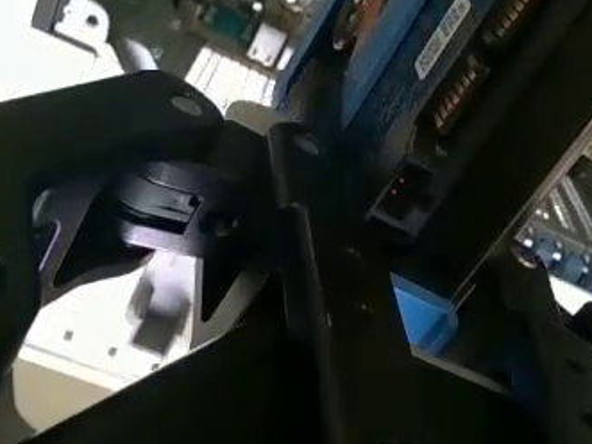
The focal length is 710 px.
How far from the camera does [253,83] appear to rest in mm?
429

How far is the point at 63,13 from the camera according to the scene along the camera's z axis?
12.42 inches

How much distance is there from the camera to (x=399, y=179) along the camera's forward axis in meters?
0.112

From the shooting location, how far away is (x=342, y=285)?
0.291 feet

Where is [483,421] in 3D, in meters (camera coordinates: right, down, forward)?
(0.023, 0.025, 0.088)

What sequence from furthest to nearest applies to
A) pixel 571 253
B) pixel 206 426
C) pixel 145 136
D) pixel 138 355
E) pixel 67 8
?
pixel 138 355, pixel 571 253, pixel 67 8, pixel 145 136, pixel 206 426

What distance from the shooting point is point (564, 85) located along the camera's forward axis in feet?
0.327

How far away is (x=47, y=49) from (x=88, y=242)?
245 mm

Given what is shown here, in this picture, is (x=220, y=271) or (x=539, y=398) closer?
(x=539, y=398)

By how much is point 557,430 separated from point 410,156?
0.046m

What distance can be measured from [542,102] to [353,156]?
0.037 m

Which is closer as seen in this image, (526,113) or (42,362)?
(526,113)

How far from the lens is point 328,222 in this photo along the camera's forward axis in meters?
0.099

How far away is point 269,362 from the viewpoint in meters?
0.084

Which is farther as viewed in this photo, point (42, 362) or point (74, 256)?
point (42, 362)

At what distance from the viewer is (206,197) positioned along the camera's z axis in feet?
0.364

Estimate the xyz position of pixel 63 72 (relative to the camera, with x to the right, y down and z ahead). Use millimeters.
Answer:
(-105, -68, 327)

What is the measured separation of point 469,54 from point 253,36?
0.352 m

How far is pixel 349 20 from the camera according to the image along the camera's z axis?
0.171 m

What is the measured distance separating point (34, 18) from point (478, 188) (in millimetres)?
263

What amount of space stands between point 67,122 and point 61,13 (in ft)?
0.803

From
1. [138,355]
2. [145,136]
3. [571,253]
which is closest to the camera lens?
[145,136]

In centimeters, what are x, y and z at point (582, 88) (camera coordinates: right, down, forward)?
(4.2, -1.9, 9.9)
